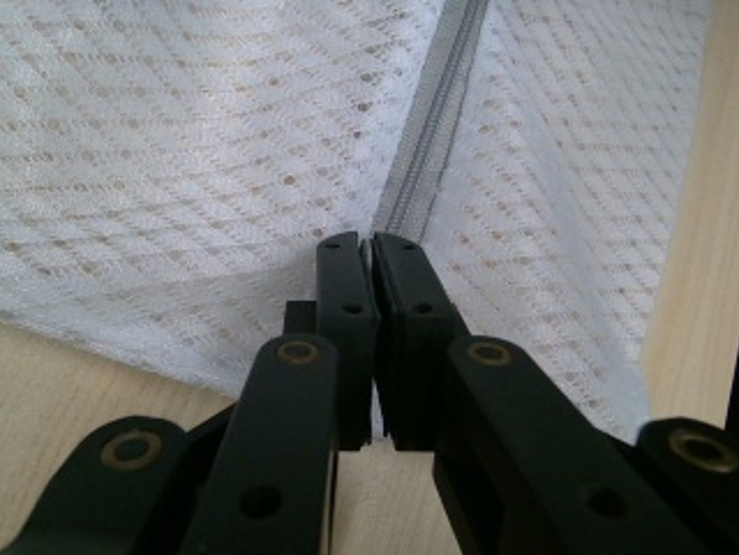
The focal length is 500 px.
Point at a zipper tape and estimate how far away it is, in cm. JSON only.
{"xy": [430, 151], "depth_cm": 11.8}
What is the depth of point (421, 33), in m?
0.12
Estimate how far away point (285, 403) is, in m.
0.06
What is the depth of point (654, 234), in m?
0.14
